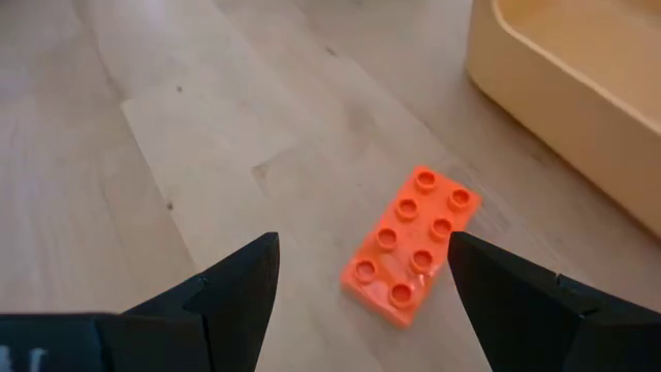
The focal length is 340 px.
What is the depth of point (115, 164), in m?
0.186
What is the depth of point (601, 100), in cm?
12.3
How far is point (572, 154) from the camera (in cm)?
15.3
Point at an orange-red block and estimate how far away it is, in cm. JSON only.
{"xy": [390, 270], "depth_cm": 13.2}
